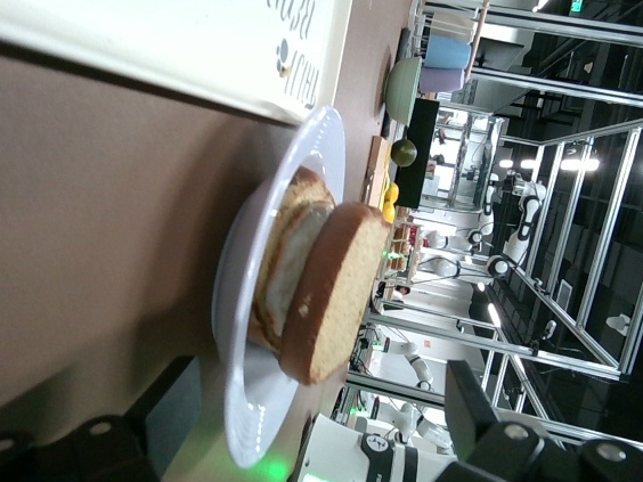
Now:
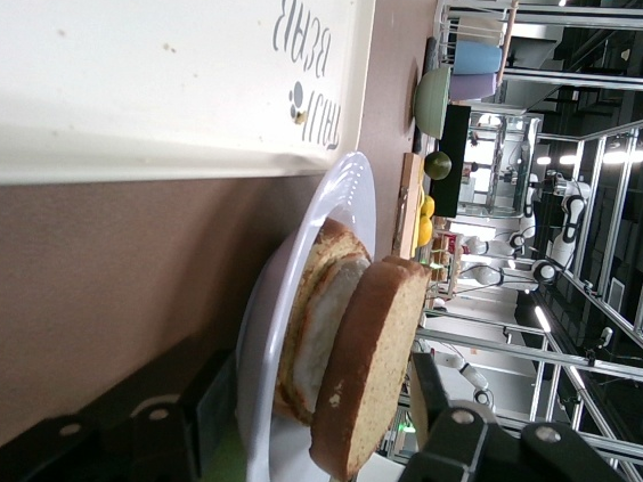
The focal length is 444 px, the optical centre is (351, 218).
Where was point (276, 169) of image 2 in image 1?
[262, 109]
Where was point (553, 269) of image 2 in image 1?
[506, 265]
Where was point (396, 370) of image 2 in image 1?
[355, 305]
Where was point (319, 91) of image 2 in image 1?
[302, 52]
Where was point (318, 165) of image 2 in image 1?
[296, 119]
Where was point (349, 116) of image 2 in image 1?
[326, 83]
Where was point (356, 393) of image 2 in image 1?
[321, 304]
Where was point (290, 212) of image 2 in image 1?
[269, 159]
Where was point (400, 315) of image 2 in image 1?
[362, 250]
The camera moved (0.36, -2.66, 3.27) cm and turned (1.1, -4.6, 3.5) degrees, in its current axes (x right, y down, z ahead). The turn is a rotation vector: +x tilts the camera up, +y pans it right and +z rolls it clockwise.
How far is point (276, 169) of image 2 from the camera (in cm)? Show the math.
In image 1: (262, 109)
Lens distortion: small
Without the rotation = (262, 109) rotated by (-1.1, 4.6, -3.5) degrees = (293, 124)
Parallax in y = 124 − 169 = -45 px
Pixels from centre = 124 − 218 = -94 px
Depth = (focal length × move down − pixels from centre × move ahead) / parallax = (444 × (-2.66) − (-94) × 3.27) / (-45) = (-1181.04 − (-307.38)) / (-45) = -873.66 / (-45) = 19.4 cm
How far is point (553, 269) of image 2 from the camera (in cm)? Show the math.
In image 1: (506, 265)
Lens distortion: small
Without the rotation = (506, 265) rotated by (-1.1, 4.6, -3.5) degrees = (551, 264)
Parallax in y = 264 − 269 = -5 px, too small to triangulate
Depth ≈ 232.4 cm
